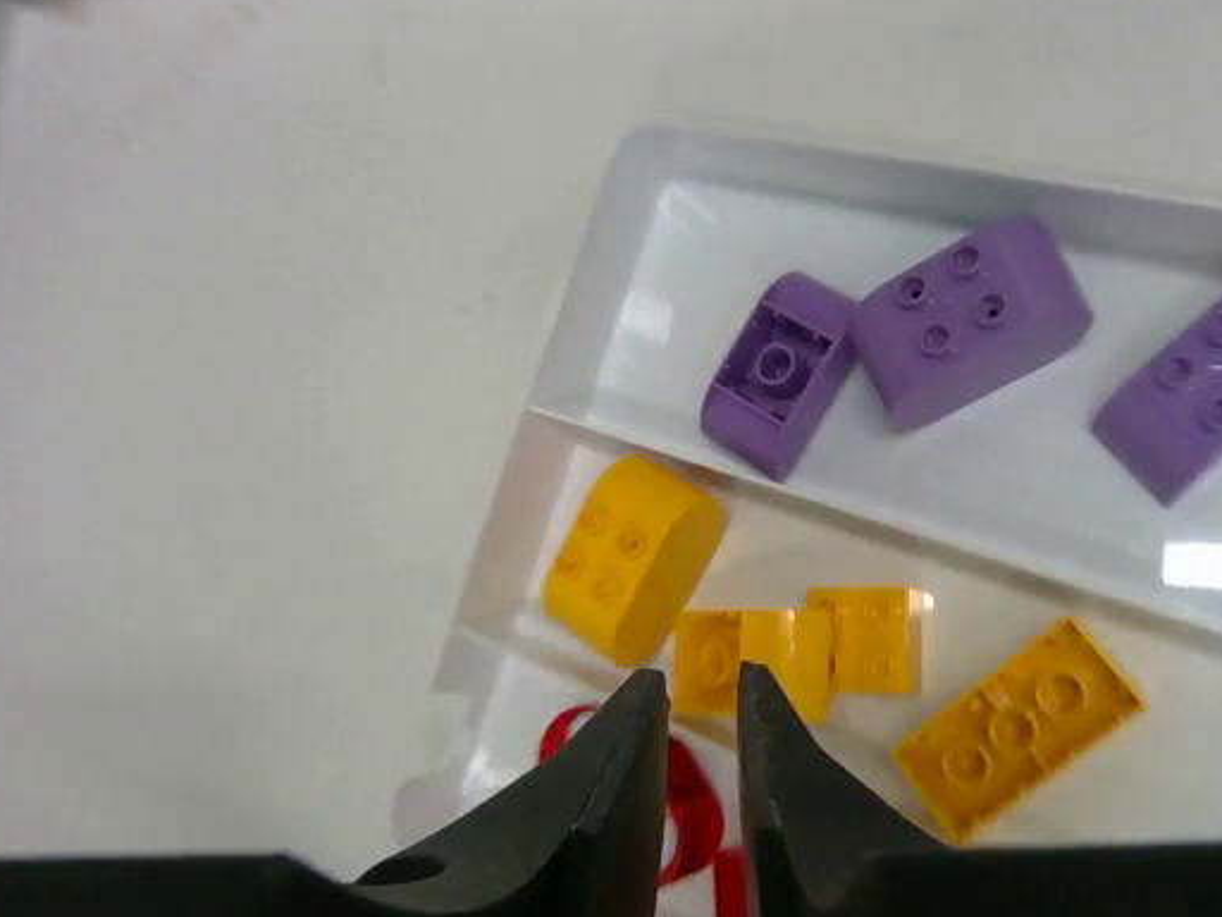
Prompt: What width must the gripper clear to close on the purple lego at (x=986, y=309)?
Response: The real width of the purple lego at (x=986, y=309) is roughly 0.042 m.

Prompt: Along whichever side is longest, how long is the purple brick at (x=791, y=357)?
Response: Judging from the image, the purple brick at (x=791, y=357) is about 0.059 m long.

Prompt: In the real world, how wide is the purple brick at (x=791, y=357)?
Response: In reality, the purple brick at (x=791, y=357) is 0.036 m wide.

